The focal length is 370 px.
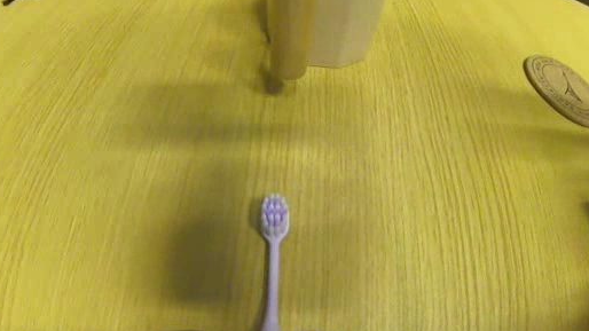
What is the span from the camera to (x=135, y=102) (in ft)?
0.687

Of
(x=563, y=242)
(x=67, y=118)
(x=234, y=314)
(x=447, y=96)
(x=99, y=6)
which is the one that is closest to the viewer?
(x=234, y=314)

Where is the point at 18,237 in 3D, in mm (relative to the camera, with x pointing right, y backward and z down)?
(-144, -149, 40)

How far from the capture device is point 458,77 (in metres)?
0.253

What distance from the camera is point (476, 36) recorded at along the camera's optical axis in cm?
29.7

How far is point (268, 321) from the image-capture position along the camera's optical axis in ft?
0.453

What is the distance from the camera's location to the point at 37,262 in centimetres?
14.3

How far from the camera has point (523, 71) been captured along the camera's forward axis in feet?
0.897

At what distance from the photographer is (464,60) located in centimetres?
26.8

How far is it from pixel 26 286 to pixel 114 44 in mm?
208

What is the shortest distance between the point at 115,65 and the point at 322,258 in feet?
0.663

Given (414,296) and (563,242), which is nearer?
(414,296)

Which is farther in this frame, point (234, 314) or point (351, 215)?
point (351, 215)

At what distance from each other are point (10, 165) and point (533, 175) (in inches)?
12.88

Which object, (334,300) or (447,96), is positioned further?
(447,96)

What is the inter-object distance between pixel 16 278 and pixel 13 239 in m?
0.025

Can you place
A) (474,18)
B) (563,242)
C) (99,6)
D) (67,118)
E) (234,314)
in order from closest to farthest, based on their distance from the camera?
(234,314) → (563,242) → (67,118) → (99,6) → (474,18)

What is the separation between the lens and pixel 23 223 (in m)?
0.154

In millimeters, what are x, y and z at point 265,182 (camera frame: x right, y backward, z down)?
(-14, -182, 10)

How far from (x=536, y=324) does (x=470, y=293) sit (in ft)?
0.159

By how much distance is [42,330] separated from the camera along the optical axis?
0.406 ft

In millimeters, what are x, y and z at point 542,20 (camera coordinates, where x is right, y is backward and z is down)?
(321, -357, -218)

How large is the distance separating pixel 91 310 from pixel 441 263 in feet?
0.547
